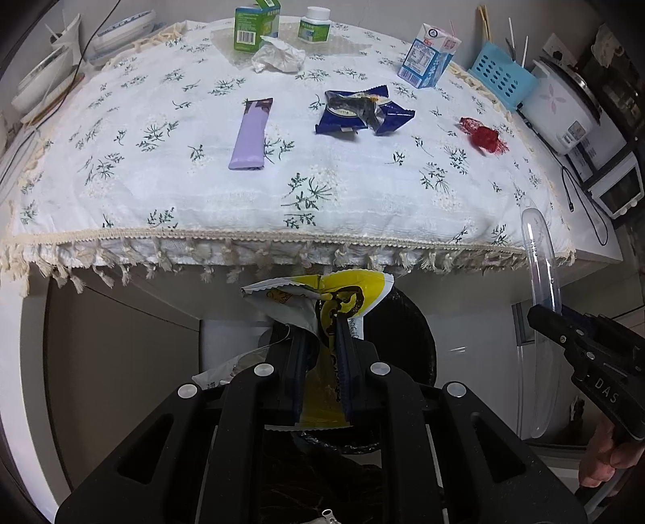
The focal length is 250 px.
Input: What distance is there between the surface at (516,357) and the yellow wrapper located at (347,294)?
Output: 1657 millimeters
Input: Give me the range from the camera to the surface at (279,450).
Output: 500 millimeters
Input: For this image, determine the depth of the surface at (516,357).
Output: 1104 millimeters
